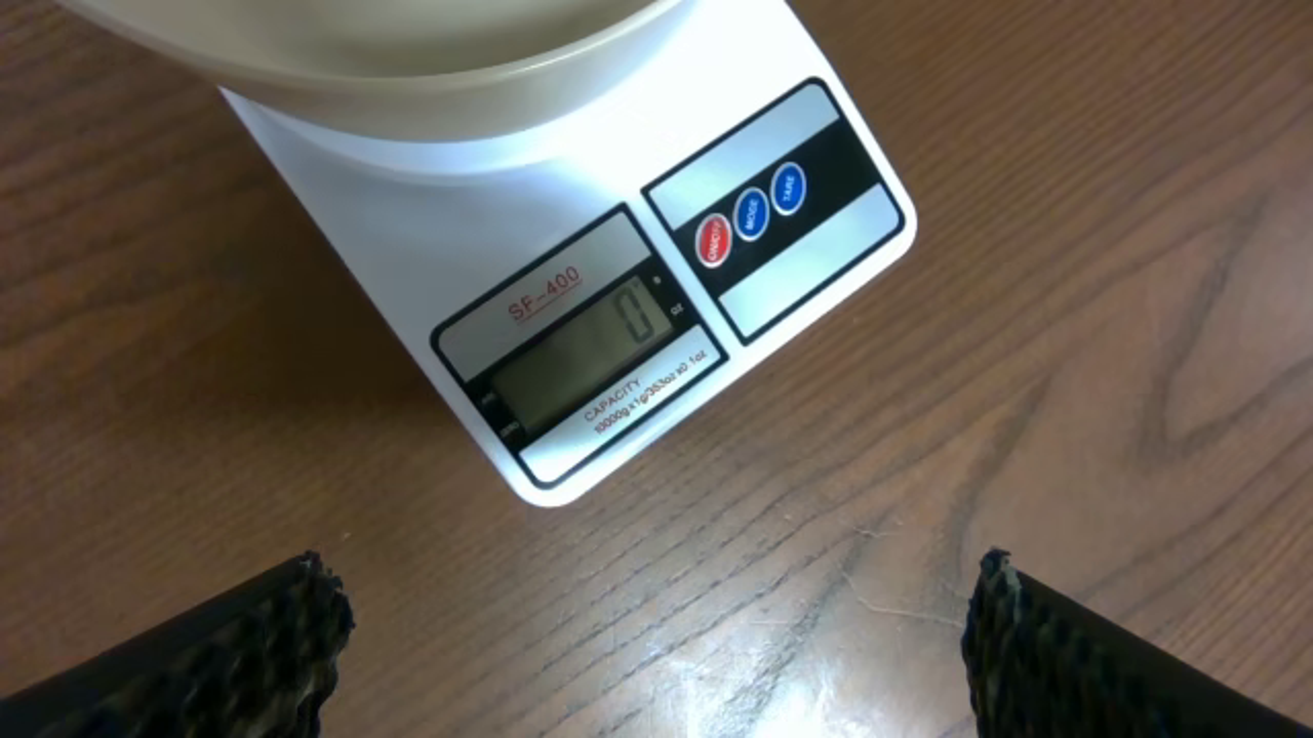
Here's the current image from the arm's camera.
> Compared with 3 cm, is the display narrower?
yes
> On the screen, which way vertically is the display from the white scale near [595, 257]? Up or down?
down
